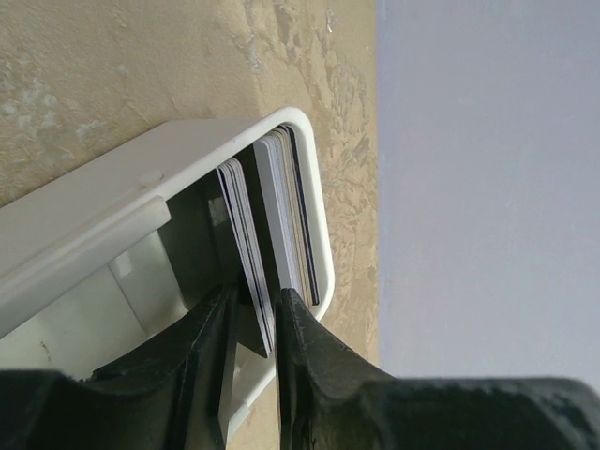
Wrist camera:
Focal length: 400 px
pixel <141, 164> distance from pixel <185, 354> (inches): 2.7
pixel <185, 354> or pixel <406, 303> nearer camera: pixel <185, 354>
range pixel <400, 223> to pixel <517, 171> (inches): 4.0
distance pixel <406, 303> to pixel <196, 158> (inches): 12.7
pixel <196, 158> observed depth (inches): 4.6
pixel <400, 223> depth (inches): 14.2
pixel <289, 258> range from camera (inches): 5.9
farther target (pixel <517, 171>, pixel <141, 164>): pixel <517, 171>
